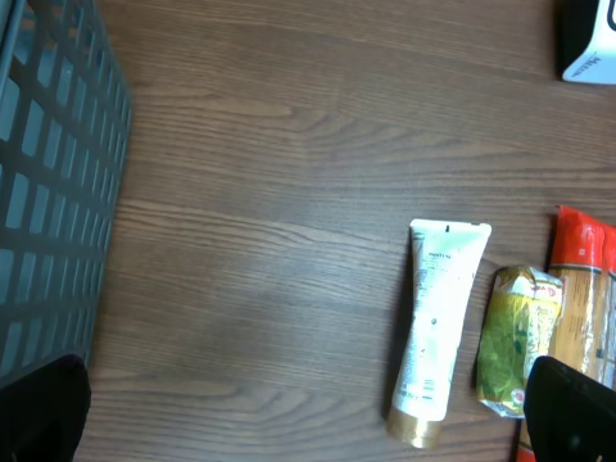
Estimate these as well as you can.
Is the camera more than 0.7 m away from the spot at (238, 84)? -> Nope
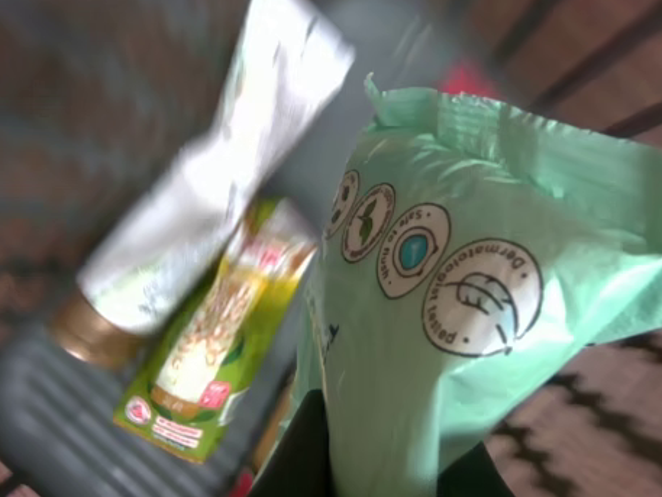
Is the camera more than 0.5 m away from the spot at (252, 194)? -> Nope
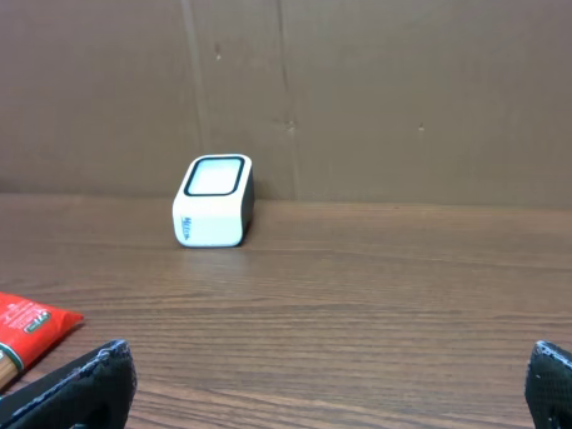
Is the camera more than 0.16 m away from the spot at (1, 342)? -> Yep
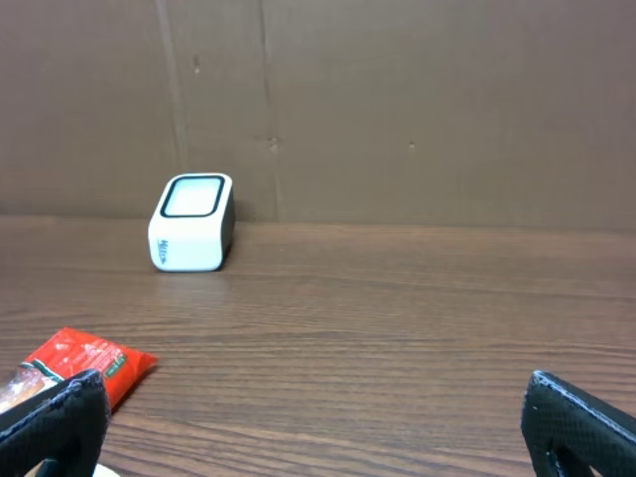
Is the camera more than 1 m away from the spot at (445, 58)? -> Nope
